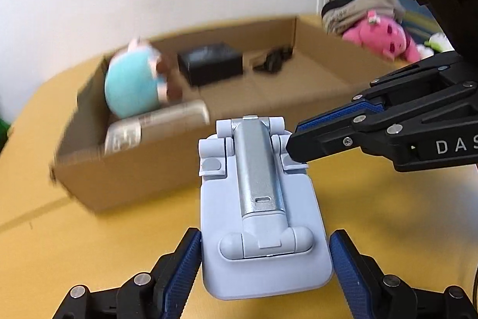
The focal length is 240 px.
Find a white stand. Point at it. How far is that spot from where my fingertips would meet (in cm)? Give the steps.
Where the fingertips would meet: at (265, 231), depth: about 13.1 cm
White stand: at (264, 242), depth: about 9.7 cm
Ahead = object depth - fingertip depth = 9.7 - 13.1 = -3.4 cm
Right of the fingertips: about -0.1 cm
Down from the fingertips: about -0.4 cm
Distance = sqrt(ahead^2 + right^2 + down^2) = sqrt((-3.4)^2 + (-0.1)^2 + (-0.4)^2) = 3.4 cm
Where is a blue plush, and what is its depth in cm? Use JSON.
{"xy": [130, 88], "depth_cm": 27.8}
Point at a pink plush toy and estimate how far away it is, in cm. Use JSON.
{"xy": [382, 35], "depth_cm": 48.8}
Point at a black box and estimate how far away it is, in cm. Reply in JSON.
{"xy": [203, 65], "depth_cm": 37.1}
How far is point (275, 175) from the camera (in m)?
0.119
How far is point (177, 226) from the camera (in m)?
0.211
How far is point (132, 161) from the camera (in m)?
0.187
